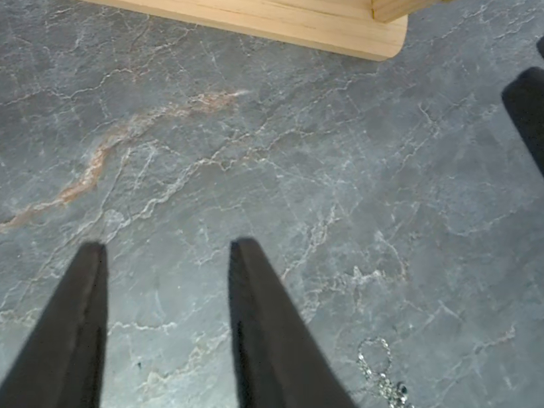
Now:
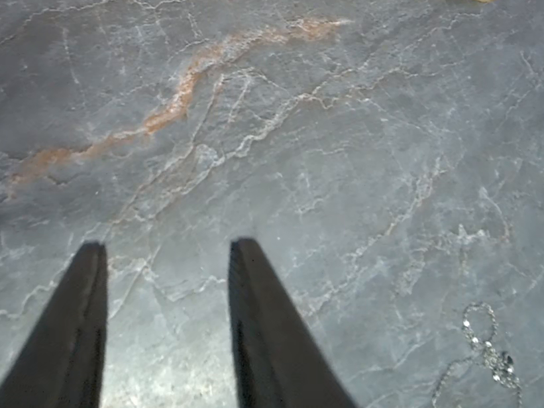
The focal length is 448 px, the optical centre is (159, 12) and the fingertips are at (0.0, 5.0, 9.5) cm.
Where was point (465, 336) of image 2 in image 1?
[360, 368]
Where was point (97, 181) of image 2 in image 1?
[19, 247]
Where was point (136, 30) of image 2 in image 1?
[53, 118]
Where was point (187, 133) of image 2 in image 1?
[97, 201]
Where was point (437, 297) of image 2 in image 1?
[332, 333]
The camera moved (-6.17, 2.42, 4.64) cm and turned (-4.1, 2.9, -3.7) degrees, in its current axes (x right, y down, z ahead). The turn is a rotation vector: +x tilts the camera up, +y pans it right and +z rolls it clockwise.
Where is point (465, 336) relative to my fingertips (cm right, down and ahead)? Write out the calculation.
Same point in image 1: (360, 368)
Lens distortion: small
With the camera's turn undone = (360, 368) rotated by (4.1, -2.9, 3.7) degrees = (303, 323)
Disparity in x = 303 − 465 = -162 px
Pixels from centre = 303 − 159 = 144 px
Depth = (focal length × move right − pixels from centre × move ahead) / disparity = (448 × (-6.17) − 144 × 4.64) / (-162) = (-2764.16 − 668.16) / (-162) = -3432.32 / (-162) = 21.2 cm
Right of the camera ≈ 14.6 cm
Down from the camera ≈ 14.4 cm
Offset = (right, down, depth) − fingertips = (14.6, 14.4, 21.2) − (0.0, 5.0, 9.5) = (14.6, 9.4, 11.7) cm
Between the fingers? no
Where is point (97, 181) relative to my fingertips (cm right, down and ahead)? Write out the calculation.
Same point in image 1: (19, 247)
Lens distortion: small
With the camera's turn undone = (19, 247) rotated by (4.1, -2.9, 3.7) degrees = (-15, 201)
Disparity in x = -15 − 97 = -112 px
Pixels from centre = -15 − 159 = -174 px
Depth = (focal length × move right − pixels from centre × move ahead) / disparity = (448 × (-6.17) − (-174) × 4.64) / (-112) = (-2764.16 − (-807.36)) / (-112) = -1956.8 / (-112) = 17.5 cm
Right of the camera ≈ -2.4 cm
Down from the camera ≈ 6.2 cm
Offset = (right, down, depth) − fingertips = (-2.4, 6.2, 17.5) − (0.0, 5.0, 9.5) = (-2.4, 1.2, 8.0) cm
Between the fingers? no
